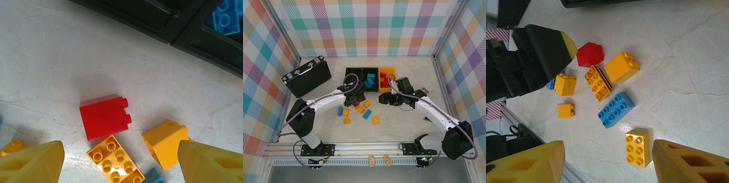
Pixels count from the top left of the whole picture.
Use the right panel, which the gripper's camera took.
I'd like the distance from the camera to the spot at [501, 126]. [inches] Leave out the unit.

26.8

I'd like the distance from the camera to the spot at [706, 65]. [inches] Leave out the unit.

7.1

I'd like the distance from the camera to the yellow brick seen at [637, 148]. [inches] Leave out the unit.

8.7

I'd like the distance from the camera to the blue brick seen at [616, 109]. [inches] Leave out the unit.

9.5

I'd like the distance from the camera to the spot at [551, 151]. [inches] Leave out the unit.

3.0

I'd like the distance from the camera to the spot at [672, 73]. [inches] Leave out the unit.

8.1

